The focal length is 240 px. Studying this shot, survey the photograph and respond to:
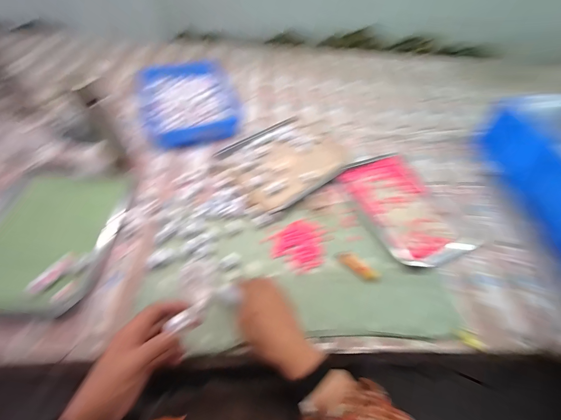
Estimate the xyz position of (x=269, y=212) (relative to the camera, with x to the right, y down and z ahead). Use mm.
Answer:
(-26, 5, 552)

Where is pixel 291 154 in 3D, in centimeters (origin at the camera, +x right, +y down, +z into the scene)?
(3.1, -15.6, 68.2)

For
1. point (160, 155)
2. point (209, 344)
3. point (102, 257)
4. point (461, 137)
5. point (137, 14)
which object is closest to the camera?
point (209, 344)

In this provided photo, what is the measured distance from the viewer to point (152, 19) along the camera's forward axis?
144.1 centimetres

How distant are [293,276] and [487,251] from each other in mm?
439

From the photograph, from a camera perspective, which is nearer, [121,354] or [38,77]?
[121,354]

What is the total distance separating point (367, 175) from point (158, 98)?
686mm

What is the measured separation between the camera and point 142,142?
683 mm

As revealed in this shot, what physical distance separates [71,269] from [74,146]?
404 mm

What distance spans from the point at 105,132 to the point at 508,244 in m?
1.043

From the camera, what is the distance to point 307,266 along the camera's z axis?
49.4 centimetres

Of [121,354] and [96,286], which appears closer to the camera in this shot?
[121,354]

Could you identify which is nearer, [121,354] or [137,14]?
[121,354]

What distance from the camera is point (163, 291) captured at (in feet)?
1.462

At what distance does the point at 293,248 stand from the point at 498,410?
963 millimetres

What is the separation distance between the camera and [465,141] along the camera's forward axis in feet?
2.528

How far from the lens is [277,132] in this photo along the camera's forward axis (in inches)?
28.40

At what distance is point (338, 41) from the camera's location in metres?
1.956

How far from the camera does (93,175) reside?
2.011ft

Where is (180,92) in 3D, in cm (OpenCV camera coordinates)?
(-32.2, -38.0, 78.2)

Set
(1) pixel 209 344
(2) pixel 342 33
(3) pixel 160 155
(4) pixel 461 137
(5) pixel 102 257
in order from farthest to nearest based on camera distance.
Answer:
(2) pixel 342 33 > (4) pixel 461 137 > (3) pixel 160 155 > (5) pixel 102 257 > (1) pixel 209 344

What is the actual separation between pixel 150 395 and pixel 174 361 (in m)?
0.174

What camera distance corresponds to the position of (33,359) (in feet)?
1.257
